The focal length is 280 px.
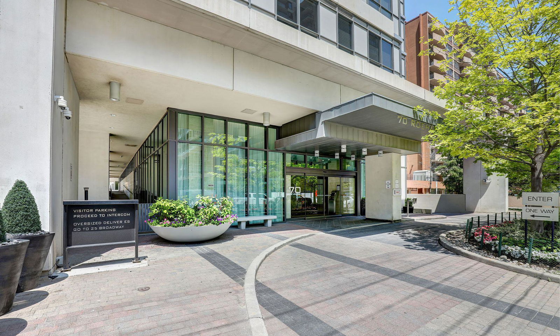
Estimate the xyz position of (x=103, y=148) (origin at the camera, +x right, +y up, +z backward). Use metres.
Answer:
(-9.90, 1.09, -15.97)

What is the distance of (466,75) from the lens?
10.5m

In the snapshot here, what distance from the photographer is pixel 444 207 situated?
847 inches

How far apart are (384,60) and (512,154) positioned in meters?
7.29

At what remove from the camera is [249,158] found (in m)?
12.8

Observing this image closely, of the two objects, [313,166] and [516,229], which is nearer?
[516,229]

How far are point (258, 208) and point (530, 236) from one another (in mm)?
9400

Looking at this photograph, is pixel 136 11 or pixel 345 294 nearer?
pixel 345 294

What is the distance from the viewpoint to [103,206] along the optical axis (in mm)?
6195

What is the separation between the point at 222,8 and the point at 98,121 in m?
8.85

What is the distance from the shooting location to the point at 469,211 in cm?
2142

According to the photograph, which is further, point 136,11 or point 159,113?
point 159,113

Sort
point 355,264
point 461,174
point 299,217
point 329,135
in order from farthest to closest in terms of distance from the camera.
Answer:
point 461,174, point 299,217, point 329,135, point 355,264

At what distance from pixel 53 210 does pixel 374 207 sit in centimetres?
1344

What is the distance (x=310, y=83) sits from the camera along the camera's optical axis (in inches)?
441

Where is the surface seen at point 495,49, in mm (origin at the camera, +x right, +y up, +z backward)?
(6560, 3608, -8672)

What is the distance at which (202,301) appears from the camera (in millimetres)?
4336

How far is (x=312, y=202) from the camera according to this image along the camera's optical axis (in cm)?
1516

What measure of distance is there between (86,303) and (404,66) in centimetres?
1729

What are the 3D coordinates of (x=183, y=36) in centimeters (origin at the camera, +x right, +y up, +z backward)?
(-279, 380, -826)

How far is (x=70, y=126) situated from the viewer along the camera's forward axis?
7730 mm

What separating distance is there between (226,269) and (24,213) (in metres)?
3.60

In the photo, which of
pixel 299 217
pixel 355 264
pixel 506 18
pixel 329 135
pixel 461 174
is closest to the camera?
pixel 355 264
